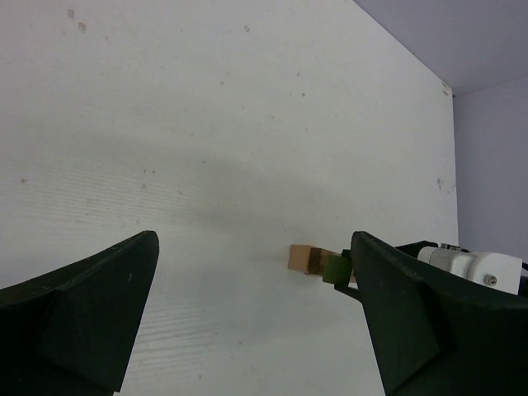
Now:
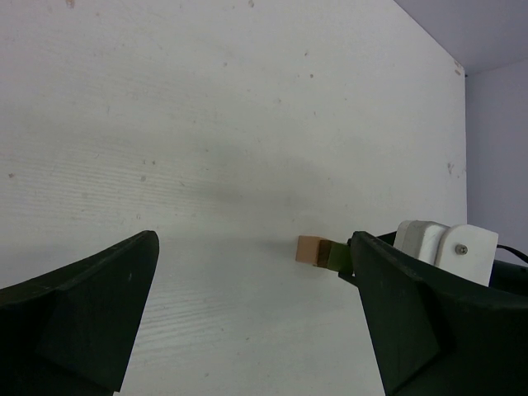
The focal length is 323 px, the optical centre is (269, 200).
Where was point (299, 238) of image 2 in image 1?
[291, 246]
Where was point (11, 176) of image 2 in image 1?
[22, 181]
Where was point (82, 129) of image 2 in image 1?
[88, 139]
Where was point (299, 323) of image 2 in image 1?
[292, 330]
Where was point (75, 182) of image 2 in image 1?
[81, 188]
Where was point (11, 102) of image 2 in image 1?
[26, 115]
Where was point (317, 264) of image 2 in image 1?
[308, 271]
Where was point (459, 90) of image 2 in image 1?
[447, 109]
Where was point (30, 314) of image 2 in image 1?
on the gripper
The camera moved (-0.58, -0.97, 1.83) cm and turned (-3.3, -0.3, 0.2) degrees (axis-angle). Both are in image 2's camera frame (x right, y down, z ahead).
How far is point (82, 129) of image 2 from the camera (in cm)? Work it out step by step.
Match in image 1: (88, 139)
Lens distortion: small
Corrected for the turn = (88, 139) rotated by (3.3, 0.3, -0.2) degrees = (88, 120)
Disparity in y = 120 - 129 = -9 px, too small to triangulate
Estimated depth ≈ 23.1 cm
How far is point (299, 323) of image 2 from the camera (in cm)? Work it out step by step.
Match in image 1: (292, 330)
Lens distortion: small
Corrected for the turn = (292, 330) rotated by (3.3, 0.3, -0.2) degrees = (294, 309)
Disparity in y = 309 - 323 = -14 px
Pixels from centre = 309 - 200 = 109 px
Depth = (focal length × move down - pixels from centre × move ahead) / disparity = (323 × (-0.97) - 109 × 1.83) / (-14) = (-313.31 - 199.47) / (-14) = -512.78 / (-14) = 36.6 cm
